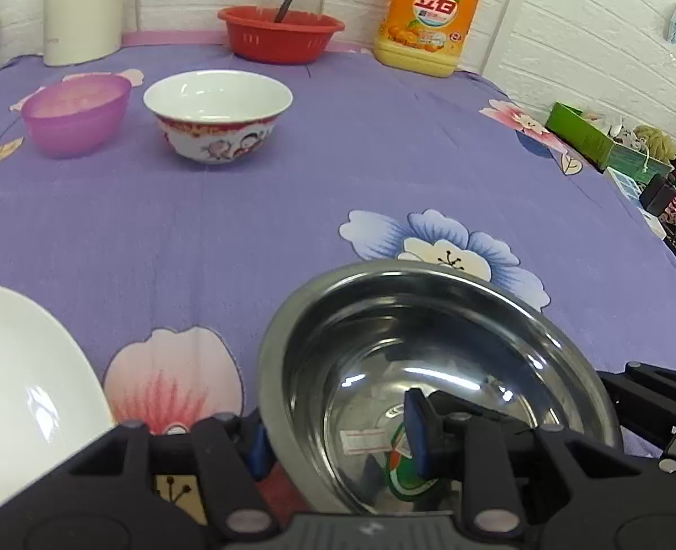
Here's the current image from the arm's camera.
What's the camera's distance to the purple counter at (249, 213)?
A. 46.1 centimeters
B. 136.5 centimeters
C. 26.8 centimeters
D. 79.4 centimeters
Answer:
C
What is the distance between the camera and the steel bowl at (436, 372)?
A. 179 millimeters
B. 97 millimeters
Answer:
A
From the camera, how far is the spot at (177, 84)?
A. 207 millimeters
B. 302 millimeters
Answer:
B
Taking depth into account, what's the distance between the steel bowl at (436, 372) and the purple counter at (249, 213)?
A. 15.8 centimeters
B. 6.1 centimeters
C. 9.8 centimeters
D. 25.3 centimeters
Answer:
A
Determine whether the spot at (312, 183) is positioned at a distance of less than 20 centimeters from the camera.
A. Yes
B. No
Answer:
B
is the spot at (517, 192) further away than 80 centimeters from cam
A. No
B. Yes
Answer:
A
